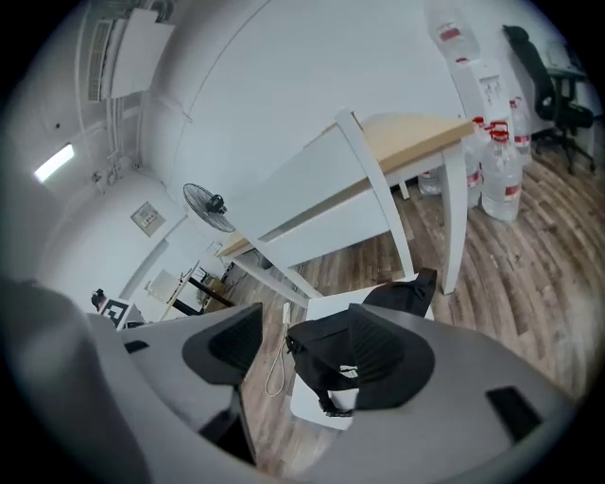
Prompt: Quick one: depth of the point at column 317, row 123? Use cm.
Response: 105.8 centimeters

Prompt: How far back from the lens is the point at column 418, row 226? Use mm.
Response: 880 millimeters

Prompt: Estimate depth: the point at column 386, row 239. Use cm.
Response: 101.0 centimeters

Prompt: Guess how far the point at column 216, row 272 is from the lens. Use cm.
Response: 277.3 centimeters

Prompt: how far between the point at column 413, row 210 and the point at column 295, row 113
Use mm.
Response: 1313 millimeters

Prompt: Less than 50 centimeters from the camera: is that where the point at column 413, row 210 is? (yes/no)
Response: no

